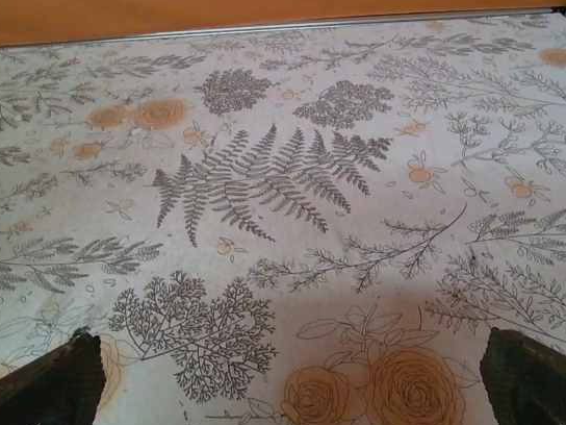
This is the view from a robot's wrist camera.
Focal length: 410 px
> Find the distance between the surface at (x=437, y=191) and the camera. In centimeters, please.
about 23.7 cm
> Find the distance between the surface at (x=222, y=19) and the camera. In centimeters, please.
about 42.6 cm
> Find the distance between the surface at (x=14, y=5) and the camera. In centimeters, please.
about 41.2 cm
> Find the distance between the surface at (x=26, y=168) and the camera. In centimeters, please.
about 27.4 cm
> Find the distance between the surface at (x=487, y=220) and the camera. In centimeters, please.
about 22.1 cm
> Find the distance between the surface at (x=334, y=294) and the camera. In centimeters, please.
about 19.7 cm
